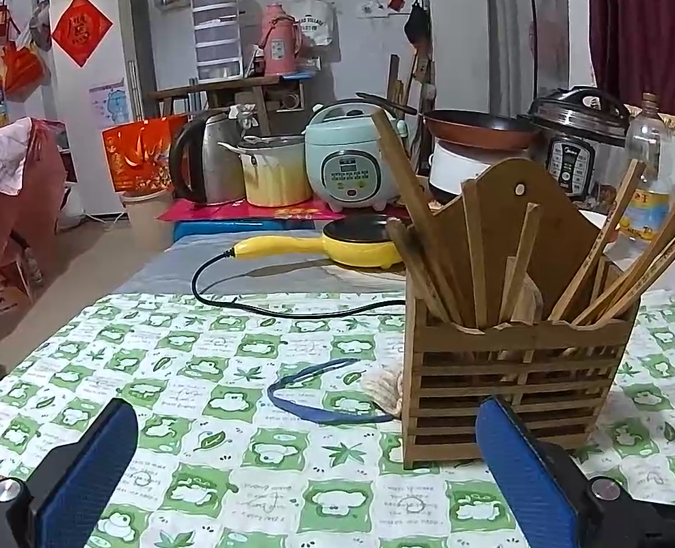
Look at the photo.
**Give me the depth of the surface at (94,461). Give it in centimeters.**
7.6 cm.

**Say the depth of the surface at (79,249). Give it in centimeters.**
197.2 cm or so.

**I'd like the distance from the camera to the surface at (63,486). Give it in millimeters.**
Looks like 63 mm.

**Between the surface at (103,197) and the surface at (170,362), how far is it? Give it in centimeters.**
My estimate is 233.4 cm.

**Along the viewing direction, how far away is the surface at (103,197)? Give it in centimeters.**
Around 226.9 cm.

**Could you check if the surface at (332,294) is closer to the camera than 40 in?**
Yes.

